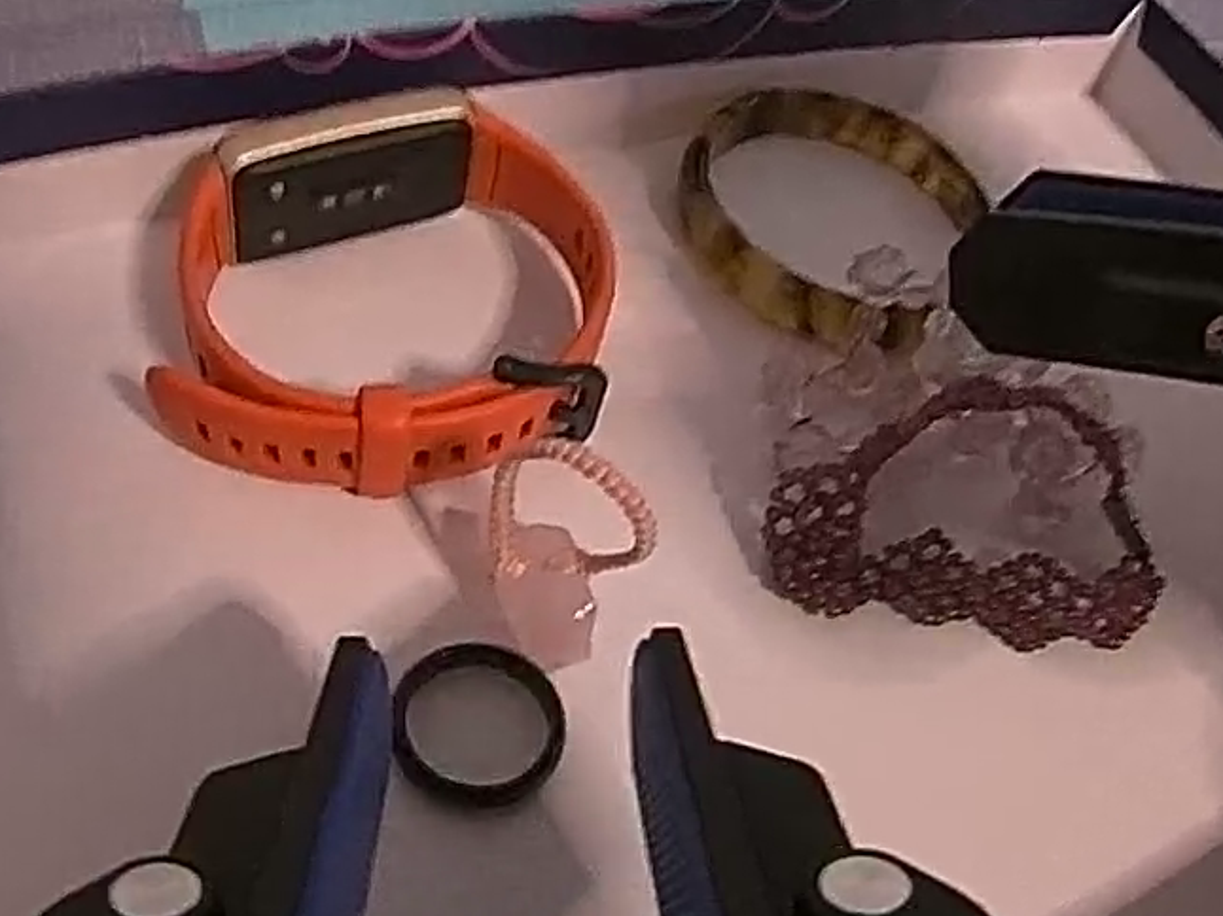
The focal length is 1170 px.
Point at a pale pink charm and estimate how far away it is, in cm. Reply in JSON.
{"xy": [542, 591], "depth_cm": 14.6}
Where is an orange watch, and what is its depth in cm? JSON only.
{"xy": [415, 156], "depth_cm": 18.1}
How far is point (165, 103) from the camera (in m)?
0.18
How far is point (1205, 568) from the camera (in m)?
0.17
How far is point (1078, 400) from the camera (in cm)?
16.2
